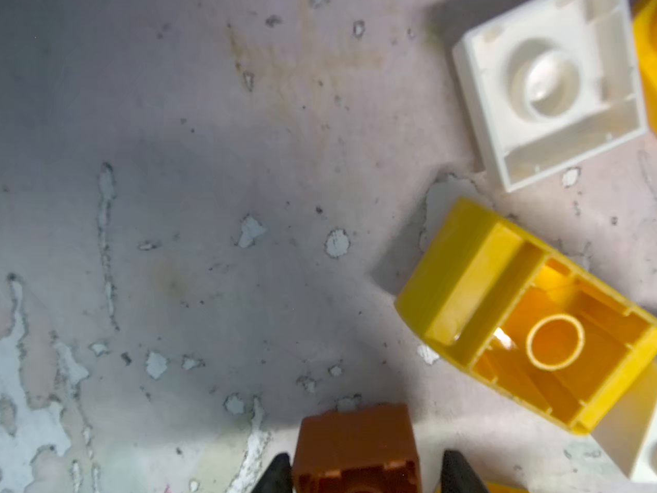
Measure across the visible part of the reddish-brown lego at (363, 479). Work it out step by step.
Physical size ≈ 3.1 cm
Edges: (295, 487), (418, 474)
Apparent size = √((418 - 295)² + (487 - 474)²) = 124 px
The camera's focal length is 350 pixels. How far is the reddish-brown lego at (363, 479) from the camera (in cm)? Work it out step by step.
Depth = focal length × physical size / apparent size = 350 × 3.1 / 124 = 8.8 cm
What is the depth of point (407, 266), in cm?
9.5
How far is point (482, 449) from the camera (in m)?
0.112
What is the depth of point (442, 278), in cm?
8.2
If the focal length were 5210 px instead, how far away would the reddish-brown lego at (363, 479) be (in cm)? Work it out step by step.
Depth = focal length × physical size / apparent size = 5210 × 3.1 / 124 = 130.2 cm
